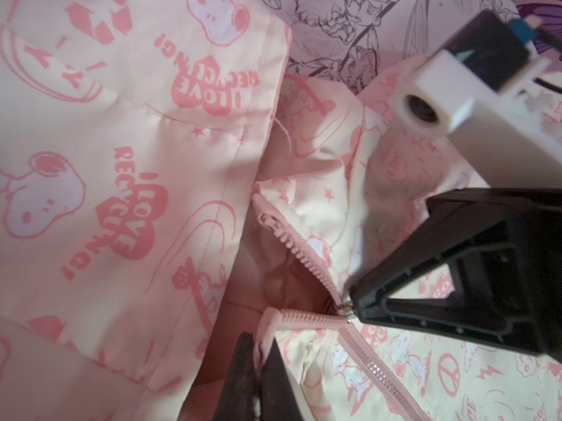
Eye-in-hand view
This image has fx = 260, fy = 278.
Report the depth value at the zipper at (302, 256). I need it in mm.
Answer:
130
distance from camera to pixel (396, 373)? I need it in mm.
Answer:
207
Is pixel (112, 168) or pixel (438, 197) the nearer one?
Answer:
pixel (112, 168)
The zipper at (302, 256) and the jacket at (62, 156): distance? I need it in mm.
Answer:
114
